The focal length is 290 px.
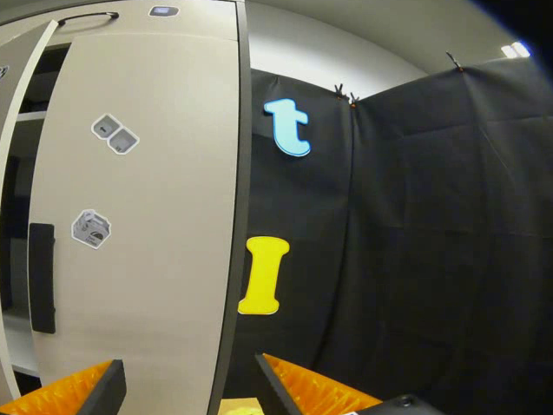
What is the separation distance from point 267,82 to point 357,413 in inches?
47.45

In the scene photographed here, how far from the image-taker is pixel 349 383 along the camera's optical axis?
34.42 inches

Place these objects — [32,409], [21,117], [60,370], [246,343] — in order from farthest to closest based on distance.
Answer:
[246,343] → [21,117] → [60,370] → [32,409]

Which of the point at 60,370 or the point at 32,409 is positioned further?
the point at 60,370

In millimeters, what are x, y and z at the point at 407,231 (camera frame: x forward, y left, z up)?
(902, -470, -76)

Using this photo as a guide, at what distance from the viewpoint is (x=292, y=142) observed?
1049mm

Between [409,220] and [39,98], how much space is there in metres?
1.175

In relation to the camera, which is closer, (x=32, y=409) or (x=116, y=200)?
(x=32, y=409)

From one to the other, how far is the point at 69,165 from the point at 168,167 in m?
0.119

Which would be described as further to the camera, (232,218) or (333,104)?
(333,104)

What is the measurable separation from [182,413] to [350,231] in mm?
969

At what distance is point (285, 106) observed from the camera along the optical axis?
106.5 centimetres

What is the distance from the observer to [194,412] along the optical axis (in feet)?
0.923

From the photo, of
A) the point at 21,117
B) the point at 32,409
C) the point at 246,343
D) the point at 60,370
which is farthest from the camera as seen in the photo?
the point at 246,343

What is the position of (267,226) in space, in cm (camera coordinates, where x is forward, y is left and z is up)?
(99.1, 3.0, -7.4)

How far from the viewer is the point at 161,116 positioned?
0.301m

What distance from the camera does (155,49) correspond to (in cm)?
31.0

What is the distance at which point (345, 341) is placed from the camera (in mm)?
979

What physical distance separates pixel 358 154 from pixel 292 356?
98.0cm

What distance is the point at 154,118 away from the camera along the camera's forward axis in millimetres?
298

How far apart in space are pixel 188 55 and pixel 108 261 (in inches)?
13.02

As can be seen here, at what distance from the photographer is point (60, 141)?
0.246 m

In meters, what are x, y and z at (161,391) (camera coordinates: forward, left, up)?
(0.267, 0.130, -0.276)
